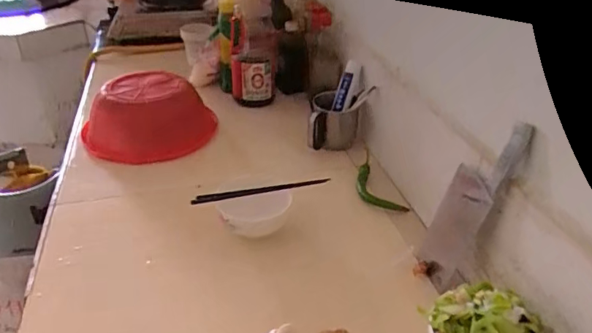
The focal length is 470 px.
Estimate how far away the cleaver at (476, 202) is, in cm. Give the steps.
Edge pixels: (528, 123), (435, 278)
Physical span ≈ 26.1 cm
Span in pixels = √((528 - 435)² + (278 - 123)²) = 181 px
Distance = focal length × physical span / span in pixels = 470 × 26.1 / 181 = 67.8 cm
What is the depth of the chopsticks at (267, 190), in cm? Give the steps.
Edge pixels: (190, 201), (330, 178)
Physical span ≈ 24.4 cm
Span in pixels = √((330 - 190)² + (201 - 178)²) = 142 px
Distance = focal length × physical span / span in pixels = 470 × 24.4 / 142 = 80.8 cm
